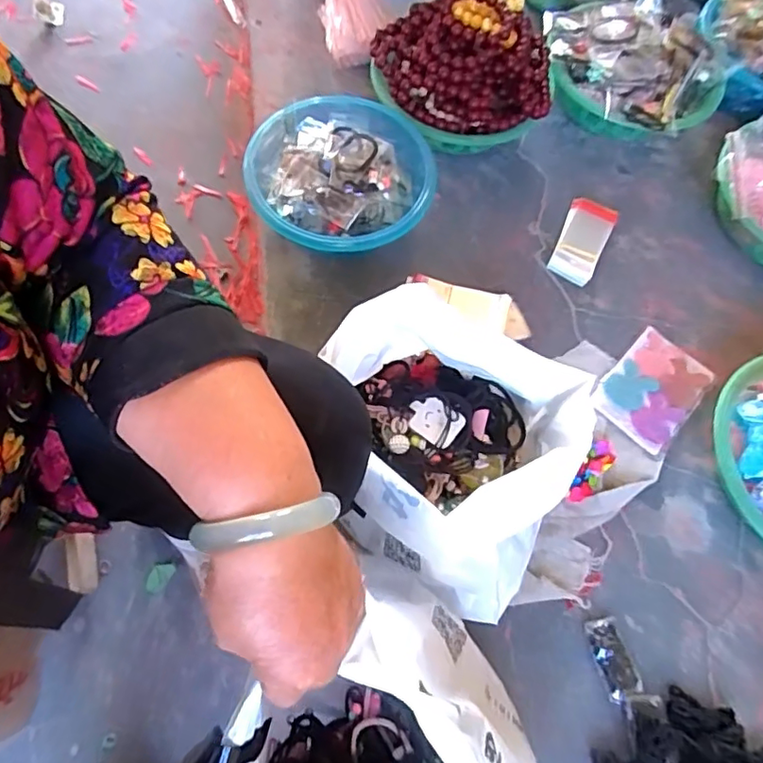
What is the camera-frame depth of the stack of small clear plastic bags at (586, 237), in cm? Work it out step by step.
Edge pixels: (598, 203), (564, 281)
True span across the view ≈ 10.9 cm
Apparent span = √((598 − 564)² + (281 − 203)²) = 85 px
Focal length ≈ 560 px
Depth = focal length × true span ÷ apparent span = 560 × 10.9 ÷ 85 = 71.8 cm
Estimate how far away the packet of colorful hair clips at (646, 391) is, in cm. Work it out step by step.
Edge pixels: (682, 350), (622, 432)
True span across the view ≈ 11.8 cm
Apparent span = √((682 − 622)² + (432 − 350)²) = 102 px
Depth = focal length × true span ÷ apparent span = 560 × 11.8 ÷ 102 = 64.8 cm
